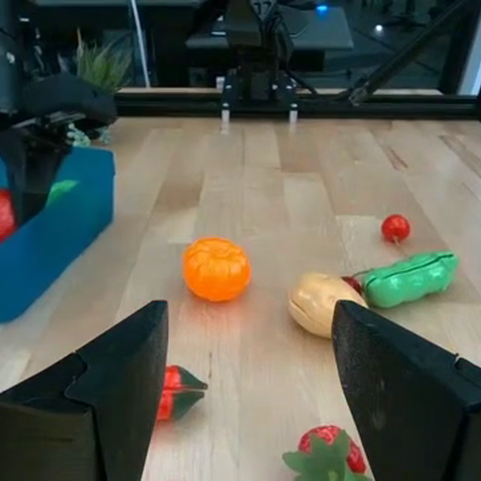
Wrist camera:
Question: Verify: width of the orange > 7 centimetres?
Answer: No.

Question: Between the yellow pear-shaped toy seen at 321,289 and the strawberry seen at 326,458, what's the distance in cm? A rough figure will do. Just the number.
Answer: 11

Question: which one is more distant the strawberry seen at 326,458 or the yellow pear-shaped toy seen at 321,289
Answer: yellow pear-shaped toy

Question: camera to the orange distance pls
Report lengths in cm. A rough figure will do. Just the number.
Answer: 32

